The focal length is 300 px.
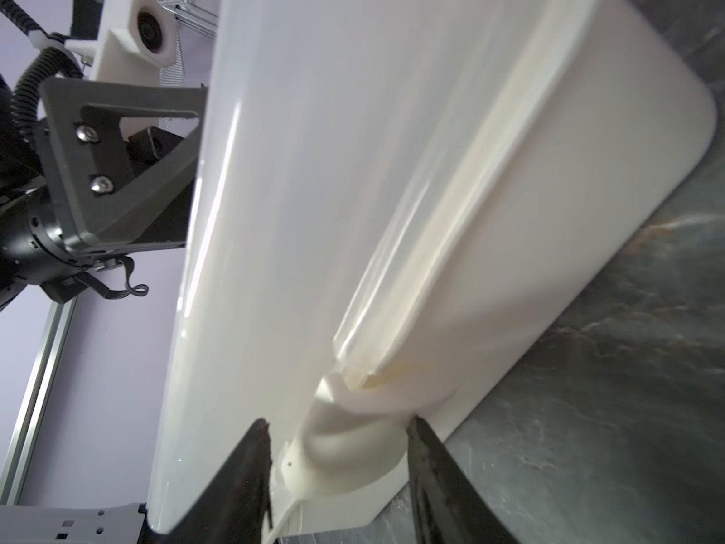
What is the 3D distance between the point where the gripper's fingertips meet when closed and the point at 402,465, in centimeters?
7.3

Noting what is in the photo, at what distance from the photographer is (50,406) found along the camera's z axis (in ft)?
1.73

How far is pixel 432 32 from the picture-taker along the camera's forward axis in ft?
0.15

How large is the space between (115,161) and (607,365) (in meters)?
0.18

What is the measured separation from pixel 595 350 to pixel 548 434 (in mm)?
32

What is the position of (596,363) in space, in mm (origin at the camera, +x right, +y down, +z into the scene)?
(72, 27, 103)

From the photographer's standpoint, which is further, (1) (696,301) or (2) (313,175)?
(1) (696,301)

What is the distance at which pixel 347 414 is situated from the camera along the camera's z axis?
0.269 feet

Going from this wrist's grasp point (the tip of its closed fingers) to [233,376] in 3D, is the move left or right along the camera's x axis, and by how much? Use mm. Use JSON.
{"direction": "left", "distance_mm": 31}

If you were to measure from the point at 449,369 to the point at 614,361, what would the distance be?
47mm

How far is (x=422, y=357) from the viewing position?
0.10 metres

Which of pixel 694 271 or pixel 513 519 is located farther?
pixel 513 519

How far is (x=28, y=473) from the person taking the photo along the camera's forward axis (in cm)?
51.9

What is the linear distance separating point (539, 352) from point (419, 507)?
6.8 centimetres

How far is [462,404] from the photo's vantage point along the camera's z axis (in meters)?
0.13

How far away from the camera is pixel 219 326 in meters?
0.08

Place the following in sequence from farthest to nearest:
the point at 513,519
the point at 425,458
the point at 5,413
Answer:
the point at 5,413
the point at 513,519
the point at 425,458

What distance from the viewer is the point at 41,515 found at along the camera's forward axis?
273 millimetres

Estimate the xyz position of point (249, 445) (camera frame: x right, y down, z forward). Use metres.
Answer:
(-0.030, 0.042, 0.078)

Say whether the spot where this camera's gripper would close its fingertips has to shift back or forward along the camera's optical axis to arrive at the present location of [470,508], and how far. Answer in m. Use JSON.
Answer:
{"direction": "back", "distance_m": 0.031}

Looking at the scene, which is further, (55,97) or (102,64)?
(102,64)

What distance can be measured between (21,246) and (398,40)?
207mm

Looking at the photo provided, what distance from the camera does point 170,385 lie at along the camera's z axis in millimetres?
91

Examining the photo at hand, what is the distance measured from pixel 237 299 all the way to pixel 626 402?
0.367 ft

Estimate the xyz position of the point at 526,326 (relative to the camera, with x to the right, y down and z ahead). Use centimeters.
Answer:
(5.6, 1.7, 11.1)

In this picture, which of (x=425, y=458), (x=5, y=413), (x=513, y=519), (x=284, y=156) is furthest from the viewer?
(x=5, y=413)

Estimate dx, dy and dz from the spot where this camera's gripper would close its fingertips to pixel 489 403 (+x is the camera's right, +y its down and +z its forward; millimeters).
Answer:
(61, 2, 39)
